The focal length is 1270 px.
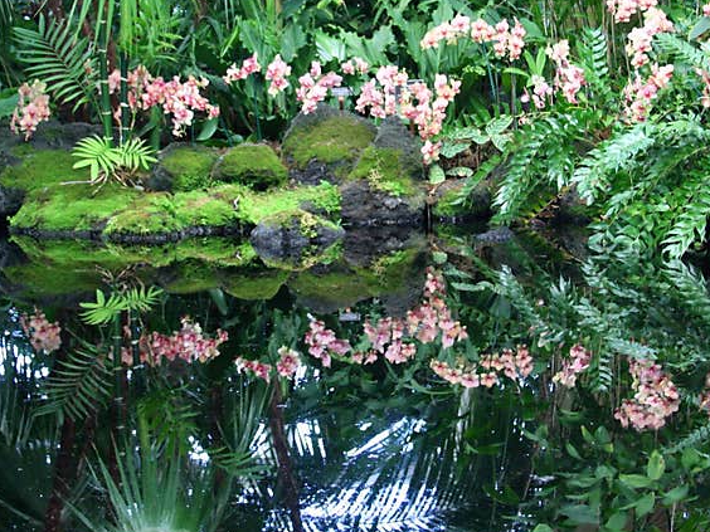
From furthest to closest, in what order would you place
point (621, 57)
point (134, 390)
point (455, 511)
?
1. point (621, 57)
2. point (134, 390)
3. point (455, 511)

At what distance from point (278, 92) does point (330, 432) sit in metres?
5.43

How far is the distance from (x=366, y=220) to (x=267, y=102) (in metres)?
1.28

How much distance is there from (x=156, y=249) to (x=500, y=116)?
2503mm

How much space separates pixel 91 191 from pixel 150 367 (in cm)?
439

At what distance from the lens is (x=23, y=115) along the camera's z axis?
28.2 ft

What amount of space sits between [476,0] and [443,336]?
17.7 feet

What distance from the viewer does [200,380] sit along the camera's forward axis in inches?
154

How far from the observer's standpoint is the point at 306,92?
841 cm

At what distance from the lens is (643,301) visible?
487cm

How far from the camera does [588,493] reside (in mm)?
2674

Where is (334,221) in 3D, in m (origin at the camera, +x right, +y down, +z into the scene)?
(-0.13, -0.28, 8.02)

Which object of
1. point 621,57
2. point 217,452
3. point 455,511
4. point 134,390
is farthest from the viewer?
point 621,57

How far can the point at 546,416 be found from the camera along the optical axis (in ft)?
11.1

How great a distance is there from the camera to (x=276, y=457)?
119 inches

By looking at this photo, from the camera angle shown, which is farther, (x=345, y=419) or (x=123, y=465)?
(x=345, y=419)

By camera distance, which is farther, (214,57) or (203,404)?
(214,57)

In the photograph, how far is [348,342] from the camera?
456cm

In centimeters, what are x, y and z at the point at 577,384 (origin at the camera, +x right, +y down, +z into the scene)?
(64, 34, 367)

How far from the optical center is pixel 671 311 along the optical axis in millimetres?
4650

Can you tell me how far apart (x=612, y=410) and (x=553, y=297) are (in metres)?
1.82

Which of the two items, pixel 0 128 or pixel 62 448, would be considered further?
pixel 0 128

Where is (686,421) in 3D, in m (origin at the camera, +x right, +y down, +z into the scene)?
(0.83, 0.39, 3.21)
